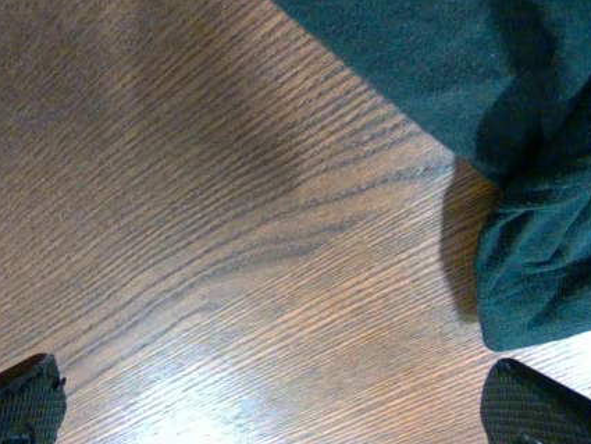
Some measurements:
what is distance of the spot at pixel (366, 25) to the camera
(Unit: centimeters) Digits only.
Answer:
12.7
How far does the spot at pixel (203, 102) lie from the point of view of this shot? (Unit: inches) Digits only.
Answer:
5.6
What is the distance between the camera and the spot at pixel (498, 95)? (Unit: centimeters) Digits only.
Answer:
13.0
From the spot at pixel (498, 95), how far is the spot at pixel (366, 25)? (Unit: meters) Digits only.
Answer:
0.042
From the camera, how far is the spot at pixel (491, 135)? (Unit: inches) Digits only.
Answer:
5.3
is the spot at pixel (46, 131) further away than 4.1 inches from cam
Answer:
Yes
